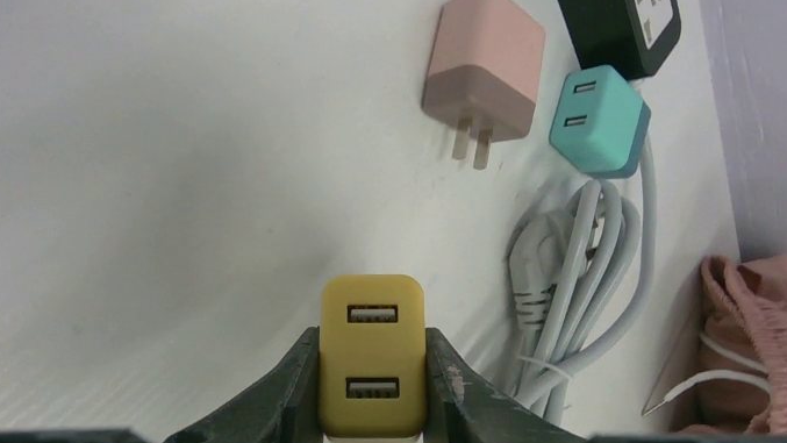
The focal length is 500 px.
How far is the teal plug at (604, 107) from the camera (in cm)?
22.9
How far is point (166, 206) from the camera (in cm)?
14.2
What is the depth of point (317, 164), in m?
0.17
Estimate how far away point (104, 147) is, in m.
0.13
